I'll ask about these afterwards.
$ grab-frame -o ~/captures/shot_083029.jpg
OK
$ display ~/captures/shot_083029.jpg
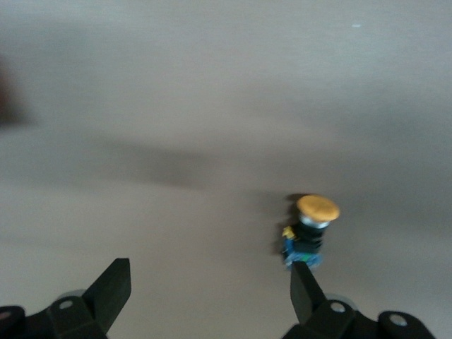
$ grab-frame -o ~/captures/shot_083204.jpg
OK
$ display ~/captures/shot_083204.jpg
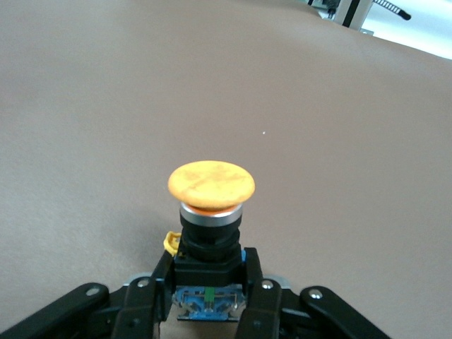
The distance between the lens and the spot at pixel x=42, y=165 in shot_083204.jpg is 8.7 inches.
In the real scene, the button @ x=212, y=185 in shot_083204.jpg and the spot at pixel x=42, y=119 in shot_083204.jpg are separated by 8.9 inches, point to point.
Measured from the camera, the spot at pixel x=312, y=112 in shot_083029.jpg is 9.9 inches away.
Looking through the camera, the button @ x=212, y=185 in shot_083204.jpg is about 4.4 inches away.
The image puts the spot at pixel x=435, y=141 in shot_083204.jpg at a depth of 11.0 inches.
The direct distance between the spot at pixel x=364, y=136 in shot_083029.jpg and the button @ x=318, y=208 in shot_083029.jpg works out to 3.2 inches.
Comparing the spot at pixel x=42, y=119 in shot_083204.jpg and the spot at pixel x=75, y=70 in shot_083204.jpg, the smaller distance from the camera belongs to the spot at pixel x=42, y=119 in shot_083204.jpg.
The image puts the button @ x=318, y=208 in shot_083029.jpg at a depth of 10.4 inches.
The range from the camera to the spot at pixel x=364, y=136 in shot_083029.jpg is 10.3 inches.
